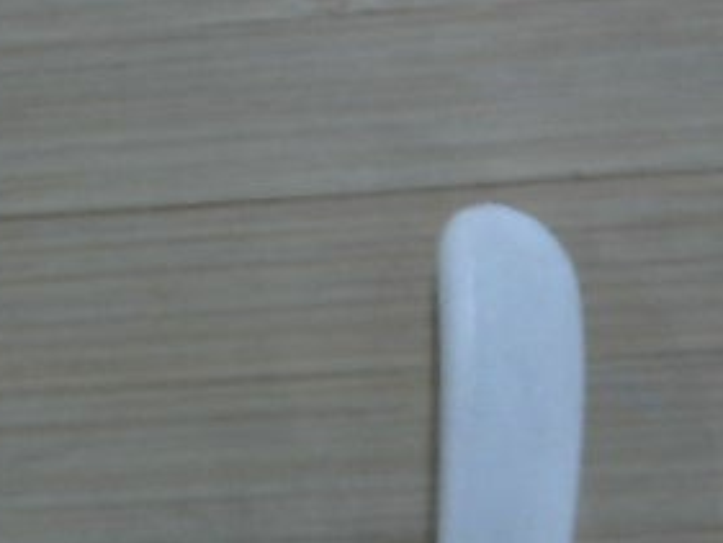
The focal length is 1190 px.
Operator: How much distance lies between point 492,140 and point 415,346, point to point?
A. 3 cm
B. 5 cm
Robot: A.
Operator: Looking at this photo, what's the depth of point 292,135?
A. 15 cm
B. 32 cm
Robot: A.
Operator: What's the camera depth reading for point 505,395?
A. 31 cm
B. 21 cm
C. 15 cm
D. 44 cm
Robot: C.
